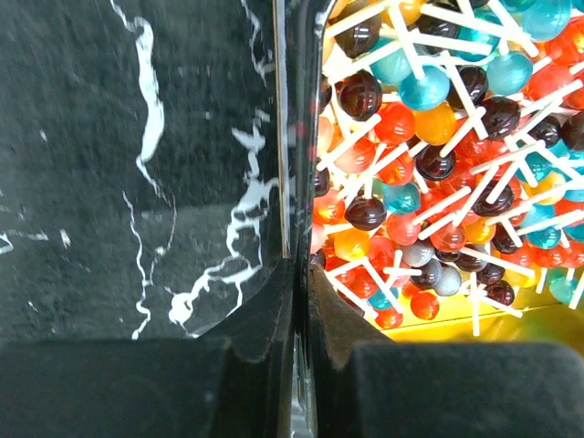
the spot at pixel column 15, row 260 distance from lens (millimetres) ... 162
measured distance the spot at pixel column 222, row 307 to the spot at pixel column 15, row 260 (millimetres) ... 92
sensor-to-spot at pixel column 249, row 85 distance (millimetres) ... 145
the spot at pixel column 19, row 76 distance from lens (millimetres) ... 126
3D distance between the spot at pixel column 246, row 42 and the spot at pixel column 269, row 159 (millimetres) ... 46
